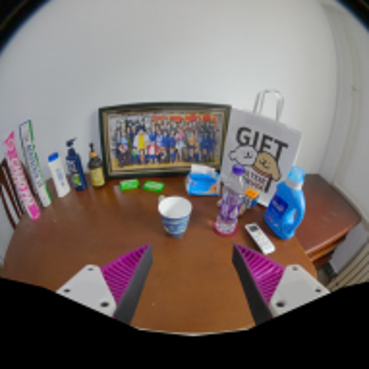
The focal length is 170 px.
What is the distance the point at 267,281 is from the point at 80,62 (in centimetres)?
92.0

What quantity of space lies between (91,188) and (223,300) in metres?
0.69

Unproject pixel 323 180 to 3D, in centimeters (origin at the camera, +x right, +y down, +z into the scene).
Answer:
(111.9, -2.8, 101.4)

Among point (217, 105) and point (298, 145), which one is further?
point (217, 105)

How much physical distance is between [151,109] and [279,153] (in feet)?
1.80

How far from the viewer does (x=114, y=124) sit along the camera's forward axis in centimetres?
67.6

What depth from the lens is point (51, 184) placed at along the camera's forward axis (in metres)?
0.70

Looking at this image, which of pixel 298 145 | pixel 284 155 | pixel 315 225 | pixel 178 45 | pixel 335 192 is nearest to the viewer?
pixel 298 145

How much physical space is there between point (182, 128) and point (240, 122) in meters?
0.27

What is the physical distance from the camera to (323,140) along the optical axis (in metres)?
0.94

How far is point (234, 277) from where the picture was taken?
39.4 cm

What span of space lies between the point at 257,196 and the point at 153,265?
18.24 inches

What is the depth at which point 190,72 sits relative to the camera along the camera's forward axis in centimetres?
63.9

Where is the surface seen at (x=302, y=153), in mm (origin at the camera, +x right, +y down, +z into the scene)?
(835, -220, 973)

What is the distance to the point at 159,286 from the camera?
0.37 meters

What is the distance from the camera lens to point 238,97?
732 millimetres

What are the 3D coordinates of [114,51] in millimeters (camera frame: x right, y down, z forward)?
(-321, -585, 513)

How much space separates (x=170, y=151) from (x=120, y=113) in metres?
0.30

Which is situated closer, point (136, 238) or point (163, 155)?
point (136, 238)

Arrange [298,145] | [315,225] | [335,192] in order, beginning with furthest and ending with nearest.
[335,192]
[315,225]
[298,145]

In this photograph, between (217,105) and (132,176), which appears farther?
(132,176)

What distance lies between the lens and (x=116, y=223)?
54.4cm

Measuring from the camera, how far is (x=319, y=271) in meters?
0.86
